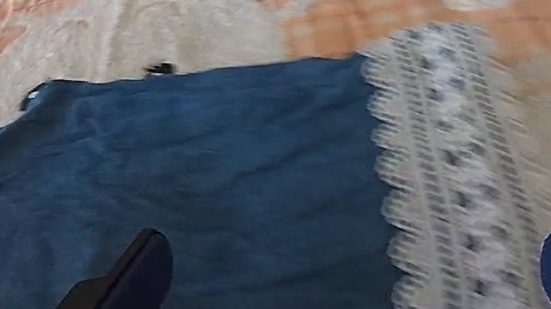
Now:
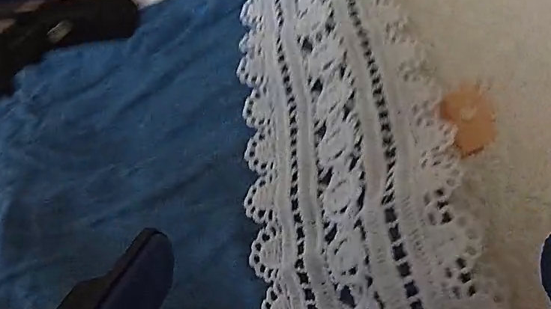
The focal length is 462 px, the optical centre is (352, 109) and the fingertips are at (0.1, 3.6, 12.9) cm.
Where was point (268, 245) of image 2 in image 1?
out of view
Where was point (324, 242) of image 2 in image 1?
out of view
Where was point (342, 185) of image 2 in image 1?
[497, 296]
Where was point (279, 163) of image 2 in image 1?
[431, 268]
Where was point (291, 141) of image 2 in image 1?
[442, 249]
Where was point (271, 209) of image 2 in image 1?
out of view
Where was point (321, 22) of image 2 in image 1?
[465, 139]
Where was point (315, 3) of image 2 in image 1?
[458, 118]
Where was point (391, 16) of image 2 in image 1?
[527, 144]
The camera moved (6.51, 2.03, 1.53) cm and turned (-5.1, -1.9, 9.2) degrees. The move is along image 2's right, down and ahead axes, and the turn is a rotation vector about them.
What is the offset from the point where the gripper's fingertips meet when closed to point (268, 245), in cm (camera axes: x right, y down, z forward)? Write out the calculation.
Match in image 1: out of view, so can't triangulate
Depth ≈ 13.4 cm
Right of the camera ≈ -2.6 cm
Down from the camera ≈ 4.1 cm
From the fingertips = (right, down, depth) - fingertips = (-2.6, 4.1, 13.4) - (0.1, 3.6, 12.9) = (-2.7, 0.5, 0.5) cm
Between the fingers? maybe
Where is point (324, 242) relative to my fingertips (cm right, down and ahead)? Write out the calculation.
Match in image 1: out of view, so can't triangulate
Depth ≈ 12.4 cm
Right of the camera = (x - centre x) * depth / focal length = (324 - 352) * 12.4 / 462 = -0.8 cm
Down from the camera = (y - centre y) * depth / focal length = (242 - 109) * 12.4 / 462 = 3.6 cm
From the fingertips = (right, down, depth) - fingertips = (-0.8, 3.6, 12.4) - (0.1, 3.6, 12.9) = (-0.9, 0.0, -0.5) cm
Between the fingers? yes
